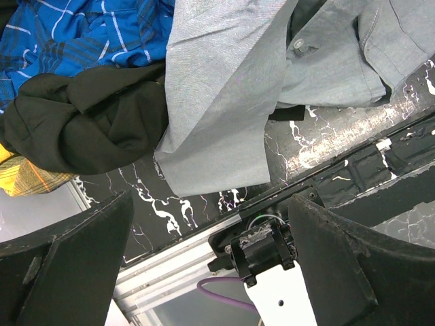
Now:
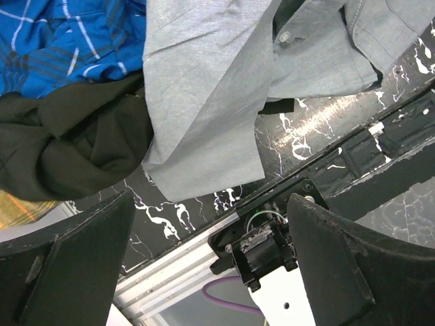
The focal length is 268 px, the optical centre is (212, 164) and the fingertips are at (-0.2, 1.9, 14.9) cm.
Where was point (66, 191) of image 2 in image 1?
[82, 166]
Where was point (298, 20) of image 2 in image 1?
[312, 28]
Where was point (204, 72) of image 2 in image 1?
[220, 64]
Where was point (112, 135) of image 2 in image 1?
[130, 116]
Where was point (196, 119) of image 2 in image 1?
[208, 109]
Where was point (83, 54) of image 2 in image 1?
[113, 46]
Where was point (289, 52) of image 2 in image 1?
[303, 61]
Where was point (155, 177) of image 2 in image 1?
[164, 169]
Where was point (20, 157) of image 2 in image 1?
[45, 127]
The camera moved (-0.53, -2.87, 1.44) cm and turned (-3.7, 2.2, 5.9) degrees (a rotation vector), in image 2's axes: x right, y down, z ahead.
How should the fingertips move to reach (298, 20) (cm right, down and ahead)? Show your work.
Match in image 1: (312, 28)
Lens distortion: small
Corrected for the turn = (312, 28) rotated by (3.7, -2.2, -5.9) degrees = (288, -2)
Parallax in y = -2 - 20 = -22 px
Pixels from centre = -2 - 164 = -166 px
Depth = (focal length × move down - pixels from centre × move ahead) / parallax = (268 × (-2.87) - (-166) × 1.44) / (-22) = (-769.16 - (-239.04)) / (-22) = -530.12 / (-22) = 24.1 cm
Right of the camera ≈ 7.9 cm
Down from the camera ≈ -13.2 cm
Offset = (right, down, depth) - fingertips = (7.9, -13.2, 24.1) - (-0.2, 1.9, 14.9) = (8.1, -15.1, 9.2) cm
Between the fingers? no
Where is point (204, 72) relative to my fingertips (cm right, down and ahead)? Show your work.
Match in image 1: (220, 64)
Lens distortion: small
Corrected for the turn = (220, 64) rotated by (3.7, -2.2, -5.9) degrees = (198, 44)
Parallax in y = 44 - 72 = -28 px
Pixels from centre = 44 - 164 = -120 px
Depth = (focal length × move down - pixels from centre × move ahead) / parallax = (268 × (-2.87) - (-120) × 1.44) / (-28) = (-769.16 - (-172.8)) / (-28) = -596.36 / (-28) = 21.3 cm
Right of the camera = (x - centre x) × depth / focal length = (204 - 212) × 21.3 / 268 = -0.6 cm
Down from the camera = (y - centre y) × depth / focal length = (72 - 164) × 21.3 / 268 = -7.3 cm
Offset = (right, down, depth) - fingertips = (-0.6, -7.3, 21.3) - (-0.2, 1.9, 14.9) = (-0.4, -9.2, 6.4) cm
Between the fingers? no
